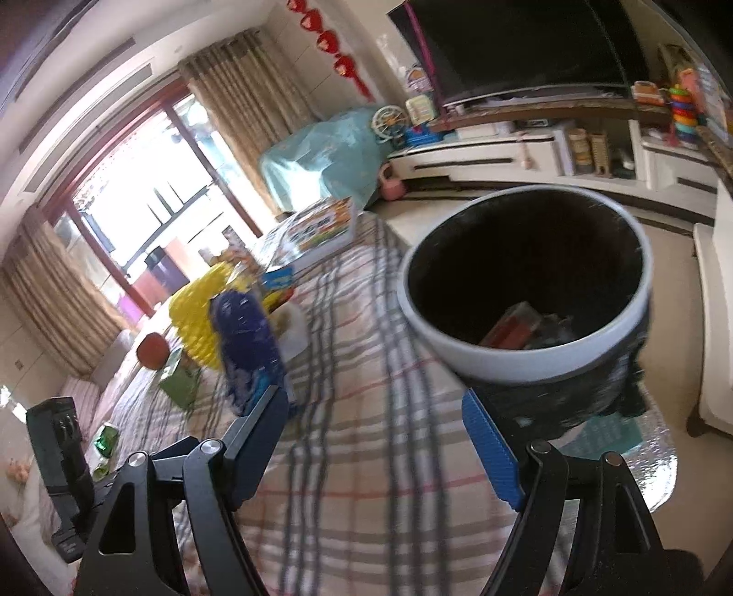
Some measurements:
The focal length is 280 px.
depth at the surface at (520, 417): 13.3 cm
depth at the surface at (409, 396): 16.7 cm
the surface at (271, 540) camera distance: 13.8 cm
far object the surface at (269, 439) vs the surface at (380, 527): The surface at (380, 527)
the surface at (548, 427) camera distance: 12.7 cm
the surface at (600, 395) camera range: 11.0 cm
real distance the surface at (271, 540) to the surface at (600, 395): 22.4 cm
